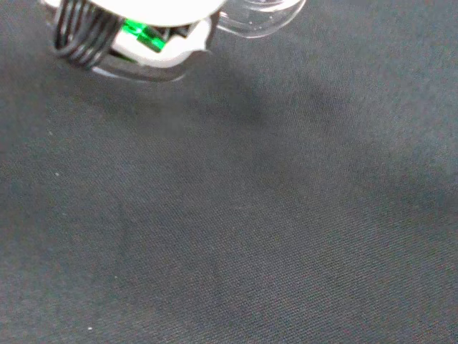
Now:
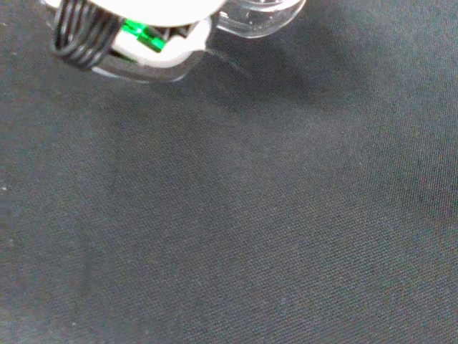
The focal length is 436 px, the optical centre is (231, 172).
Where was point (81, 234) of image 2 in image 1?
[119, 209]
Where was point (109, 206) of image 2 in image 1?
[139, 187]
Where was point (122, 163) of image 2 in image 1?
[148, 154]
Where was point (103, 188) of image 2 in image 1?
[134, 174]
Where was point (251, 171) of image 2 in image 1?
[252, 161]
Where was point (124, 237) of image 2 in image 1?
[152, 212]
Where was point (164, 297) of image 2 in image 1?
[185, 258]
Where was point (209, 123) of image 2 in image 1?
[217, 123]
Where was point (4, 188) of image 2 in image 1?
[57, 174]
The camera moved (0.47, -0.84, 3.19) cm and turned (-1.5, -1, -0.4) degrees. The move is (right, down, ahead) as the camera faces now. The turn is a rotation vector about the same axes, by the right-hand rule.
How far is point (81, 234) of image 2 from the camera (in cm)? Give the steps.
Same point in image 1: (119, 209)
Lens distortion: small
With the camera's turn undone = (119, 209) rotated by (1.5, 1, 0.4) degrees = (127, 197)
Shift in x = 127 - 81 = 46 px
Pixels from centre = 127 - 231 = -104 px
Depth = (focal length * move right - pixels from centre * move ahead) / shift = (436 * 0.47 - (-104) * 3.19) / 46 = (204.92 - (-331.76)) / 46 = 536.68 / 46 = 11.7 cm
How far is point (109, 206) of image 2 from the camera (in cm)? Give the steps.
Same point in image 1: (139, 187)
Lens distortion: small
With the camera's turn undone = (139, 187) rotated by (1.5, 1, 0.4) degrees = (147, 175)
Shift in x = 147 - 109 = 38 px
Pixels from centre = 147 - 231 = -84 px
Depth = (focal length * move right - pixels from centre * move ahead) / shift = (436 * 0.47 - (-84) * 3.19) / 38 = (204.92 - (-267.96)) / 38 = 472.88 / 38 = 12.4 cm
